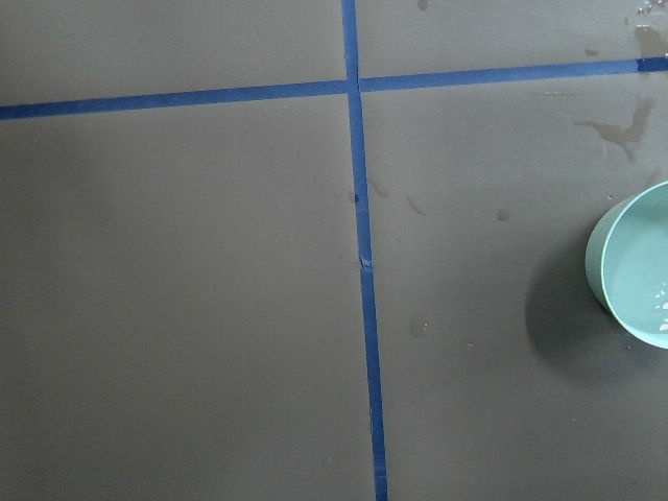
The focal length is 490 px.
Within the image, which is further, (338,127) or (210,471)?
(210,471)

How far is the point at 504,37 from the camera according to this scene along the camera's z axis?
352 millimetres

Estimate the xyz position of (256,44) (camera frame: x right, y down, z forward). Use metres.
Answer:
(-0.057, -0.151, 0.351)

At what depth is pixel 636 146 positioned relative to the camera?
0.361m

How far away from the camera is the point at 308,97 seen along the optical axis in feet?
1.164

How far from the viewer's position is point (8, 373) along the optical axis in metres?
0.371

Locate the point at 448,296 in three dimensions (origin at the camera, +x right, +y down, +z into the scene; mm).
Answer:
(87, 33, 370)

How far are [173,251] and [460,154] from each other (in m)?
0.226

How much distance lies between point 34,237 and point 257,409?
212 millimetres

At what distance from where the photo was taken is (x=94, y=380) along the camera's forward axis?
37.3 cm

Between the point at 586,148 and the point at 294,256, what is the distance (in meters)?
0.231

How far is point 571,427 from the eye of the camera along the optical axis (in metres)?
0.381

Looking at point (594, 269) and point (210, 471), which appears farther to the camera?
point (210, 471)

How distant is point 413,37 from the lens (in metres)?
0.351

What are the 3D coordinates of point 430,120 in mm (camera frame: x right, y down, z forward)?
(71, -98, 357)

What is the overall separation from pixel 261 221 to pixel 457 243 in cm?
14.8

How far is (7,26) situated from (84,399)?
0.281 meters

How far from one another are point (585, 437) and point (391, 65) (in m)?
0.324

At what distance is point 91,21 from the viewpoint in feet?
1.140

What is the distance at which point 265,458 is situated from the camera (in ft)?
1.249

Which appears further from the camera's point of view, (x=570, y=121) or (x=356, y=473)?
(x=356, y=473)
